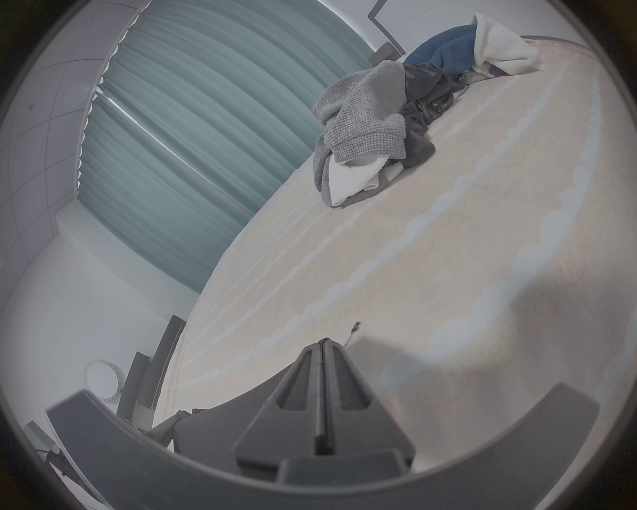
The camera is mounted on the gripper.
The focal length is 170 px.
> i need the depth for the point at <407, 131>
Reply in plain English.
Maybe 5.6 in.
> Kindly provide the distance between the point at <270, 160> and the point at <418, 234>. Reply in plain English.
Straight line: 56.8 in.
> Could you work out the distance between the point at <407, 131> and the point at <223, 124>? Reply in plain English.
It comes to 58.9 in.
> how far away is the point at <418, 234> from the camera in this shot
Reply in plain English.
I'd say 4.6 in.
> Tell me how far into the scene the point at <270, 160> sits, measured from the camera. Reply in plain English.
It's about 49.6 in away.
